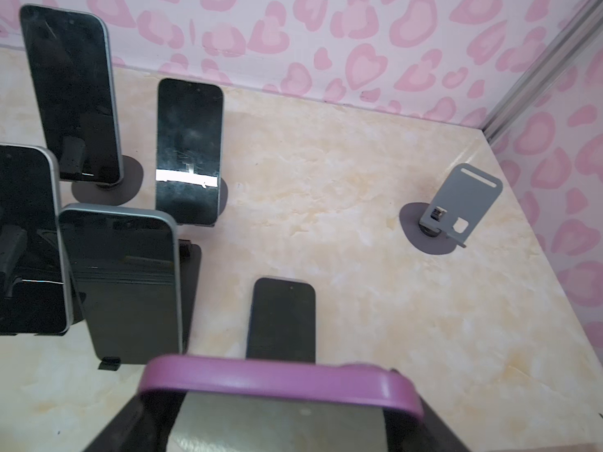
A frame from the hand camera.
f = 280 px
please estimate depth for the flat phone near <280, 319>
approximately 11.5 inches
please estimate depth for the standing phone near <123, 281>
approximately 7.2 inches
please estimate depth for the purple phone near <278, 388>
approximately 2.5 inches
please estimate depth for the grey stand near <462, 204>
approximately 14.1 inches
